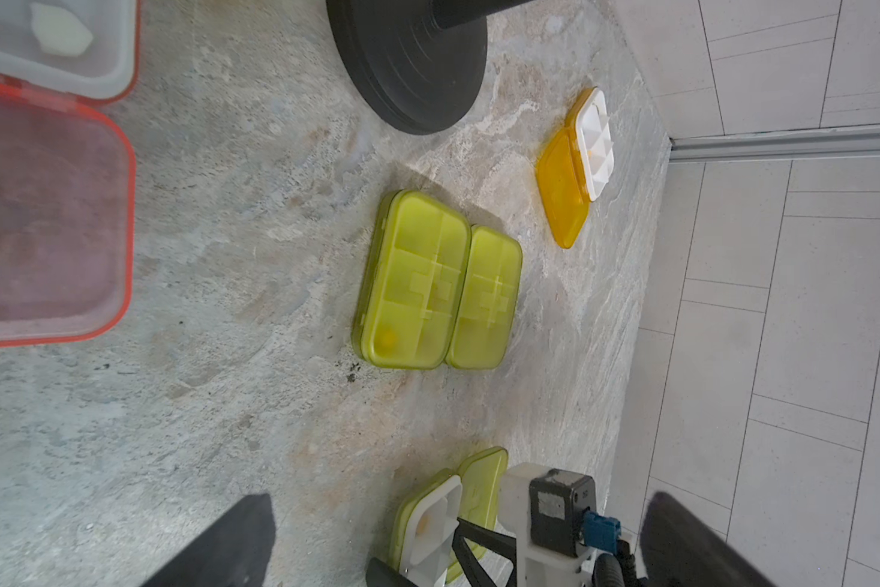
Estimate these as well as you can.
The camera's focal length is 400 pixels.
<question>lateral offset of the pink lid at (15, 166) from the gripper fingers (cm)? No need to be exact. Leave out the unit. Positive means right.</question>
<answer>-13</answer>
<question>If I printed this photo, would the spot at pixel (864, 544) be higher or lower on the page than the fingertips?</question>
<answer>lower</answer>
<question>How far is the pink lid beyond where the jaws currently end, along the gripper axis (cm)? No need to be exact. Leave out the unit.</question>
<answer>6</answer>
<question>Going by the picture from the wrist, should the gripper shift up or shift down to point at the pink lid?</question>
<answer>up</answer>
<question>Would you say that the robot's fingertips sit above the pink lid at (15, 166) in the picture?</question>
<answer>no</answer>
